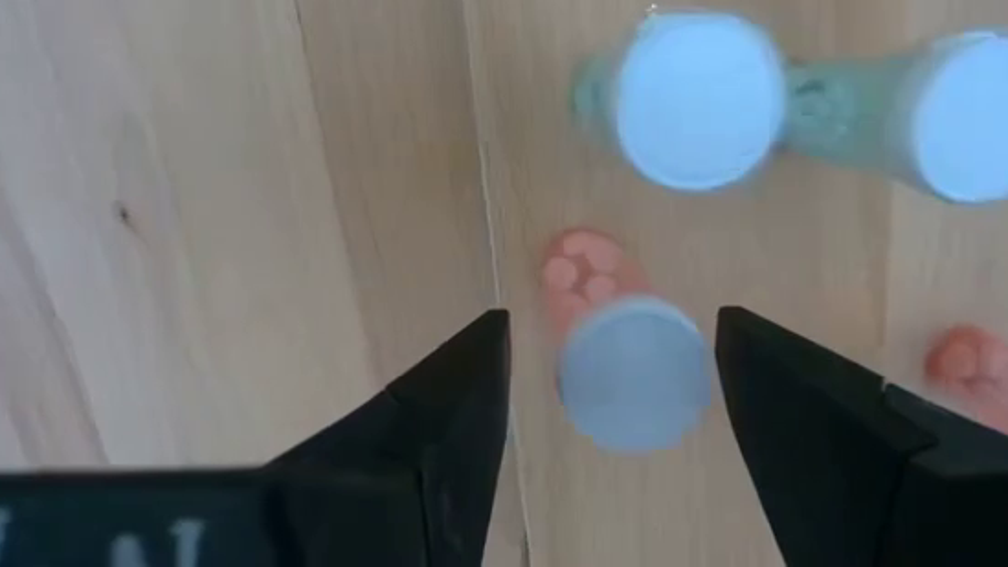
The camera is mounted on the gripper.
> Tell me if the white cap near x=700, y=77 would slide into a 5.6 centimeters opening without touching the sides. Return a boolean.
true
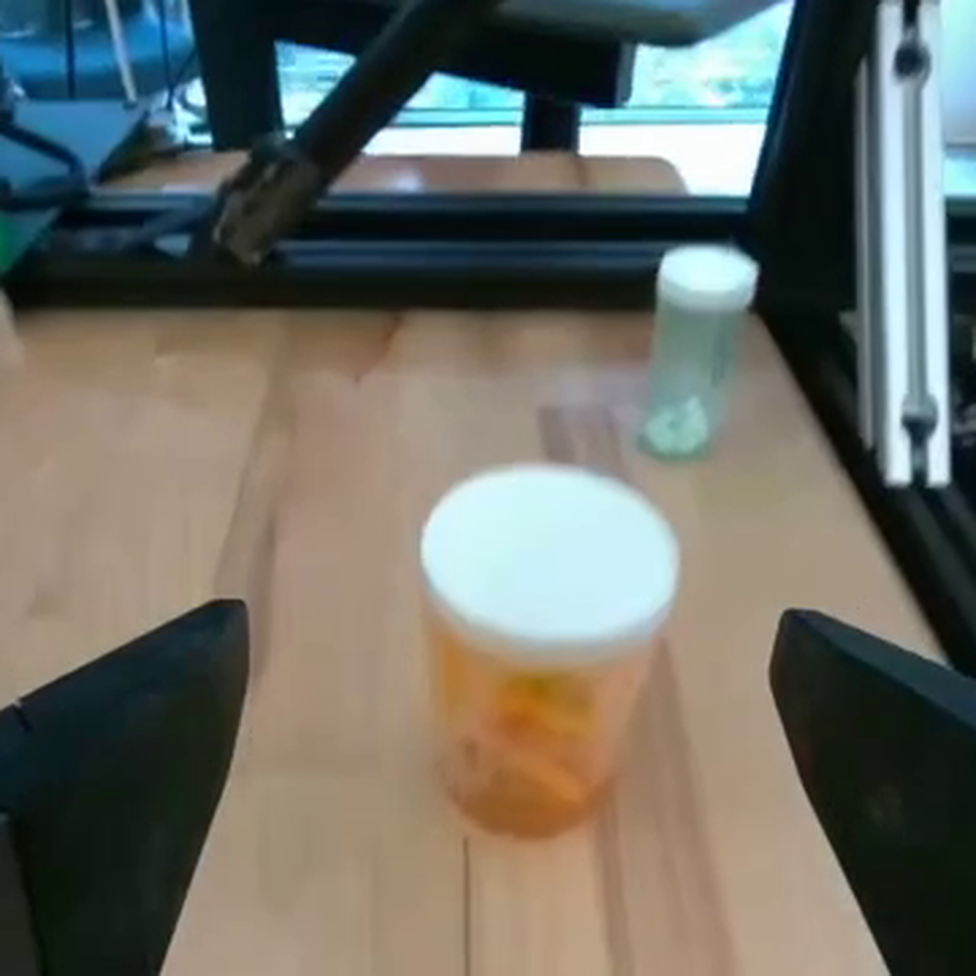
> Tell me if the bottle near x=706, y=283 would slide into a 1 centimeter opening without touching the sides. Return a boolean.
false
